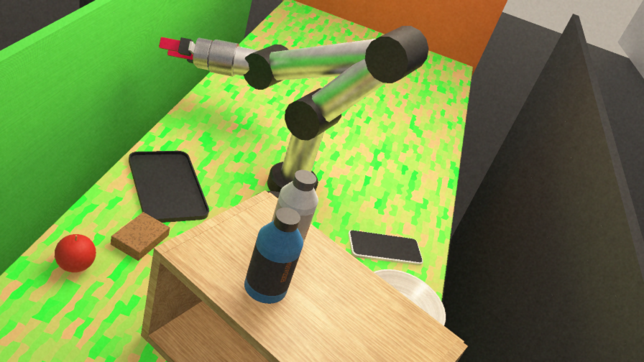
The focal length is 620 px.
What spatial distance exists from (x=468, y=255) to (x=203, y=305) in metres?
1.311

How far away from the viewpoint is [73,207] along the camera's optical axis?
108.6cm

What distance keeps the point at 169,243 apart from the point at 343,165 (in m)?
0.655

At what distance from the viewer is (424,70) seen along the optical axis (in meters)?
1.956

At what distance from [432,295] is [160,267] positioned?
0.525 metres

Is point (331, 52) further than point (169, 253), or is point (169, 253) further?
point (331, 52)

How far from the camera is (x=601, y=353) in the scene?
0.943 m

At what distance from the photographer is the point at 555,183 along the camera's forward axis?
146.8 centimetres

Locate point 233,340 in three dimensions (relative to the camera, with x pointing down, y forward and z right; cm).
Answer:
(24.3, 93.9, -13.5)

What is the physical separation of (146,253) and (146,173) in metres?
0.215

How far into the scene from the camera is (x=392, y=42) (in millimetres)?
992

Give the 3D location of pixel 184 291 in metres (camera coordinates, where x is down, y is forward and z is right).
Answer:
(0.165, 0.916, -0.205)

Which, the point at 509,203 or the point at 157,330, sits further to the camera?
the point at 509,203

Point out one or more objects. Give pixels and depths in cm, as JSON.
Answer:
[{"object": "bottle", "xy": [274, 258], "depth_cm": 74.0}, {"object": "box", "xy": [139, 235], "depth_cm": 104.5}, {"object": "phone", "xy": [384, 248], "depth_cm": 121.3}, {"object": "tray", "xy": [167, 186], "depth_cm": 119.1}]

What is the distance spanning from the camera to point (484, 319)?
1622mm

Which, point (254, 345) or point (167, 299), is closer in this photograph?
point (254, 345)

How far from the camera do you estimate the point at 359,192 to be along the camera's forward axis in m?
1.351

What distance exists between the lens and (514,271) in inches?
59.90
